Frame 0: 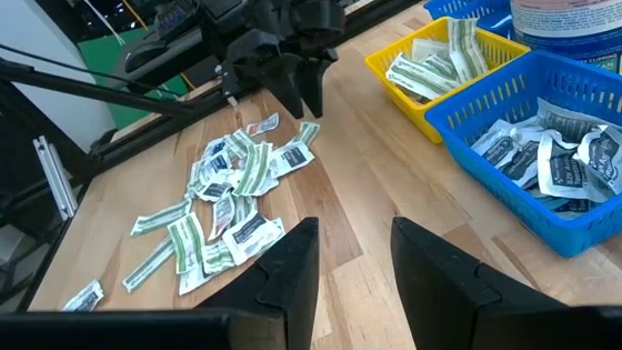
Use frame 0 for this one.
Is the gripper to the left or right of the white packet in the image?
Left.
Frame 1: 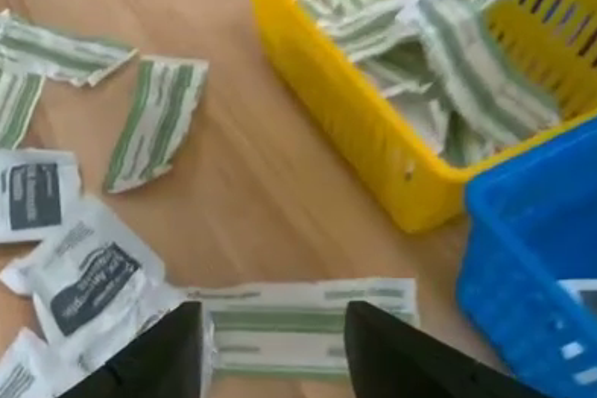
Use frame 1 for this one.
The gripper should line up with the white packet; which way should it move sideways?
Left.
